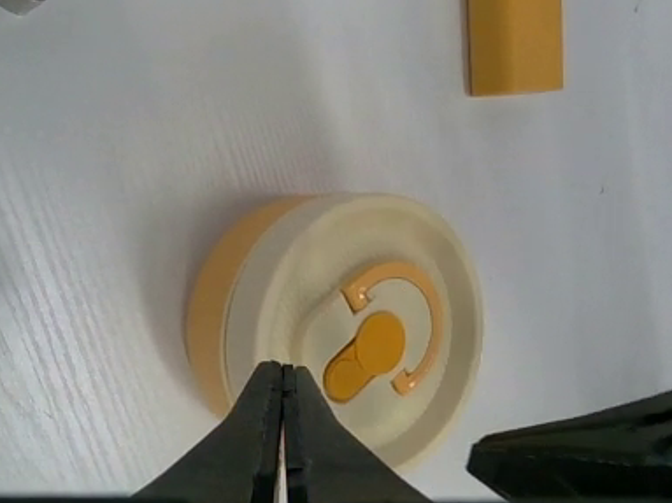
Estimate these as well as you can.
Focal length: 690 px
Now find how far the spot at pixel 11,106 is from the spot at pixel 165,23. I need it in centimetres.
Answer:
around 7.0 cm
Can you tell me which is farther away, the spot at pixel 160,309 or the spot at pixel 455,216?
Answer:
the spot at pixel 455,216
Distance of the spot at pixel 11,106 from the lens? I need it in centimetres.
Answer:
around 23.9 cm
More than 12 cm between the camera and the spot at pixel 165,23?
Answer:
yep
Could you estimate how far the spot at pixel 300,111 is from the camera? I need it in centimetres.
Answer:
around 31.5 cm
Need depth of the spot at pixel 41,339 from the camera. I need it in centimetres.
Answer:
around 25.0 cm
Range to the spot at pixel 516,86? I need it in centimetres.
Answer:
around 36.3 cm
